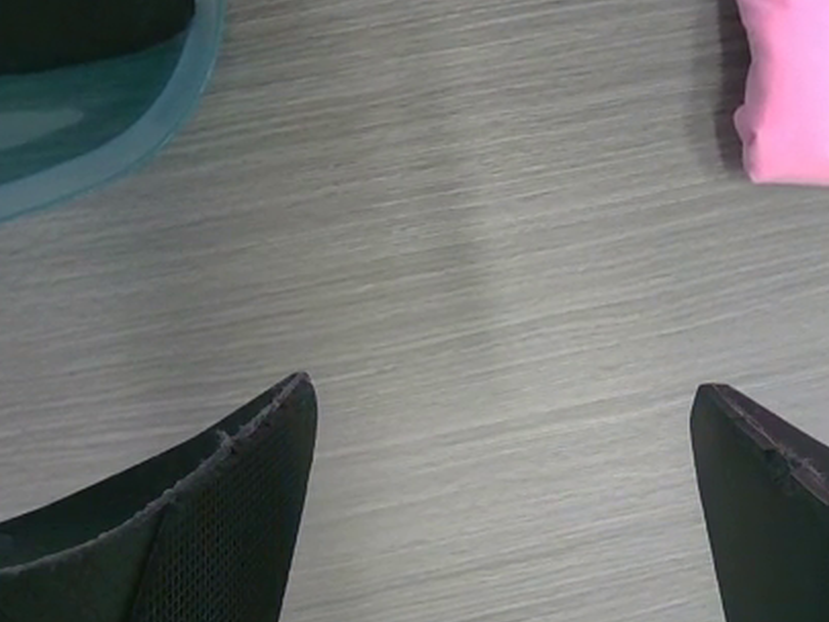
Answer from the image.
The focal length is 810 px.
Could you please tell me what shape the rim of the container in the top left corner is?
Curved and rounded

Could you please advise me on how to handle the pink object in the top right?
Grip it gently and avoid squeezing it too hard.

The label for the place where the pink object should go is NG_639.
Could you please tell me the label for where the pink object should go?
NG_639

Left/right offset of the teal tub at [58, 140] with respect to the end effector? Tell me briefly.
Maybe 8.1 inches to the left.

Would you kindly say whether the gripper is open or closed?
The gripper is open.

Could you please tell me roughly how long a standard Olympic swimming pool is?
A standard Olympic swimming pool is 50 metres long.

